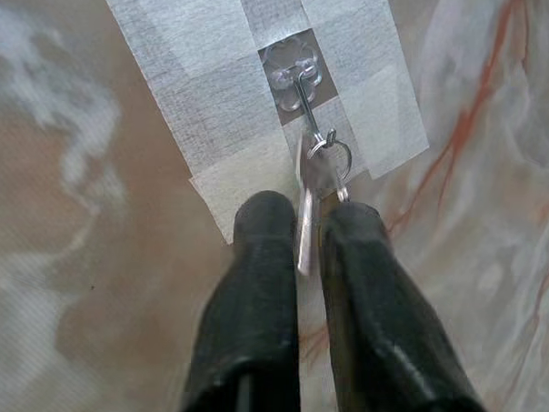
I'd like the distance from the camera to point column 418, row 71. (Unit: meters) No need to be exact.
The z-distance from the camera to point column 418, row 71 is 0.15 meters.
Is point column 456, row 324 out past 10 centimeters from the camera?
Yep
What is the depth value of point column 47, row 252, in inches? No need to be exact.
From where the picture was taken, point column 47, row 252 is about 4 inches away.
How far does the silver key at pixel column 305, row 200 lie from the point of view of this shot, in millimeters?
From where the picture was taken, the silver key at pixel column 305, row 200 is about 139 millimeters away.
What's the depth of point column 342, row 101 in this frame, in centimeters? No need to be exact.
Relative to the camera, point column 342, row 101 sits at a depth of 14 centimeters.
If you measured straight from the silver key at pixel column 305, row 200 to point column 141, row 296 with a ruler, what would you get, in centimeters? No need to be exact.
The real-world distance between the silver key at pixel column 305, row 200 and point column 141, row 296 is approximately 7 centimeters.
